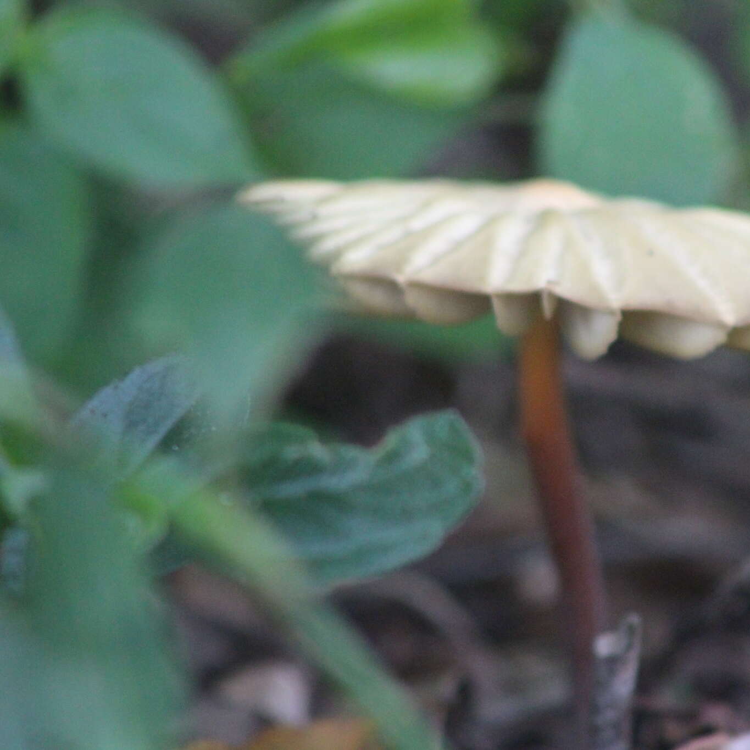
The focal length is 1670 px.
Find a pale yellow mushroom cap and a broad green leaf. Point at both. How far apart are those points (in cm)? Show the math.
Pale yellow mushroom cap: at (582, 265), depth ~ 15.0 cm
Broad green leaf: at (366, 493), depth ~ 14.6 cm
Gap in the image plane ~ 2.8 cm
Depth gap = 15.0 - 14.6 = 0.4 cm
Total distance = sqrt(gap in the image plane**2 + depth gap**2) = sqrt(2.8**2 + 0.4**2) = 2.8 cm
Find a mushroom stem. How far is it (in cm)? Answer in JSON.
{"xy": [564, 504], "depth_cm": 17.8}
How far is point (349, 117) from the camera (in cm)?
22.5
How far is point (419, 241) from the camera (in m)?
0.154
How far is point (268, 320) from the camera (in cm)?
11.5
